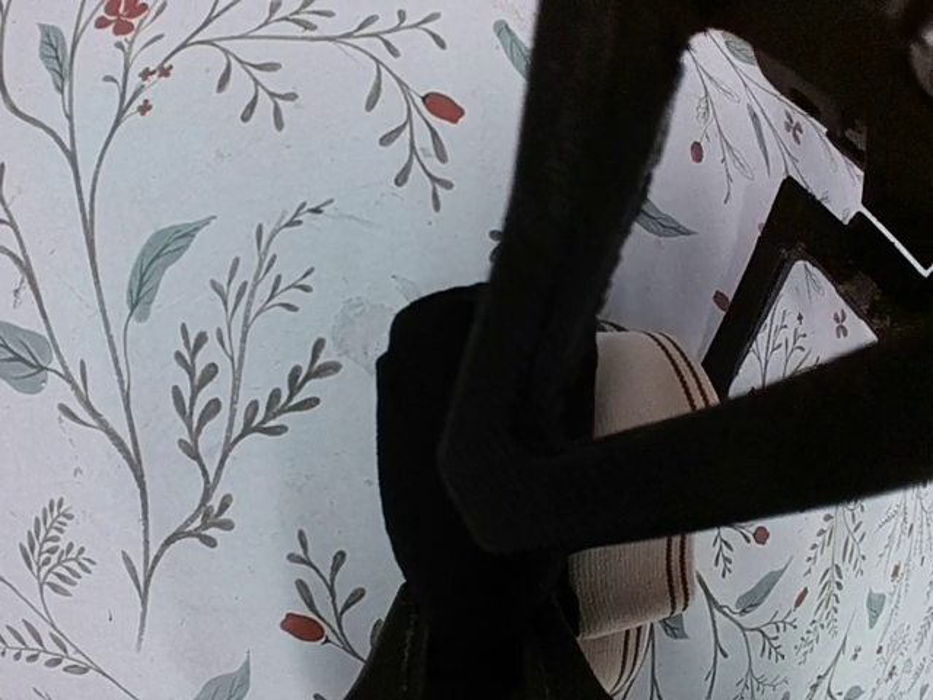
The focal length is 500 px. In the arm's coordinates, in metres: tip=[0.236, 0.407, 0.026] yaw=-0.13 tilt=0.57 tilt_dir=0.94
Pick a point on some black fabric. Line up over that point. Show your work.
Black fabric: at (490, 619)
Spot straight below the gripper: (475, 600)
Error right in the picture: about -0.004 m
Error up in the picture: about 0.007 m, after correcting for the viewing angle (in raw pixels, the point is below the landing spot)
Picture right, in the arm's axes = (cos(yaw), sin(yaw)) = (cos(-0.13), sin(-0.13)) = (0.992, -0.130)
Picture up, in the arm's axes = (-sin(yaw), cos(yaw)) = (0.130, 0.992)
Move = error right * picture right + error up * picture up = -0.004 * (0.992, -0.130) + 0.007 * (0.130, 0.992) = (-0.003, 0.007) m
New position = tip + move = (0.236, 0.407) + (-0.003, 0.007) = (0.233, 0.414) m
Length of the move = sqrt((-0.003)^2 + 0.007^2) = 0.008 m
Lined up before the move (within 0.02 m)? 0.008 < 0.02, so yes
